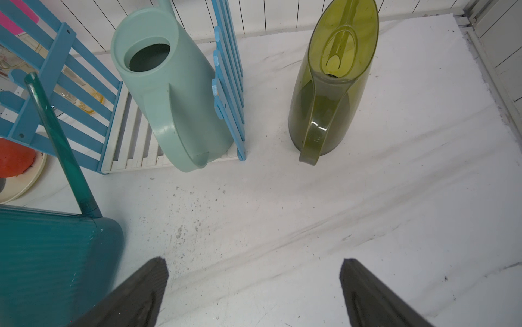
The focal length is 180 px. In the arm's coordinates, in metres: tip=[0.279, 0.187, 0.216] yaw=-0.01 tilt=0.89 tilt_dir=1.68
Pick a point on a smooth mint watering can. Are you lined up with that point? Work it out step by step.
Smooth mint watering can: at (164, 67)
Going straight down, the gripper lands at: (275, 256)
Gap right in the image ≈ -0.101 m
Gap up in the image ≈ 0.169 m
Image right, in the arm's axes = (cos(yaw), sin(yaw)) = (cos(-0.01), sin(-0.01)) = (1.000, -0.010)
Image up, in the arm's axes = (-sin(yaw), cos(yaw)) = (0.010, 1.000)
Move = gap right · image right + gap up · image up = -0.101 · (1.000, -0.010) + 0.169 · (0.010, 1.000) = (-0.099, 0.170) m
Goal = tip + move = (0.279, 0.187) + (-0.099, 0.170) = (0.180, 0.357) m
Length of the move = √((-0.099)² + 0.170²) = 0.197 m
Lined up (within 0.02 m)? 0.197 ≥ 0.02, so no
